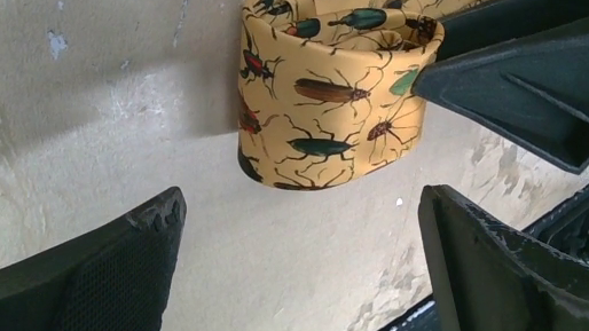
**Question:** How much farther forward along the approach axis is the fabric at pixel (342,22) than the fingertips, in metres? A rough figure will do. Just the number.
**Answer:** 0.09

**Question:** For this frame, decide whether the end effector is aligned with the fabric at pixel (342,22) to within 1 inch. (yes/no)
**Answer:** Yes.

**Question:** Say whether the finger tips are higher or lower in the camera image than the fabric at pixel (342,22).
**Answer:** Lower.

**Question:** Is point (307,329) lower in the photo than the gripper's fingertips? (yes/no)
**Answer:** Yes.

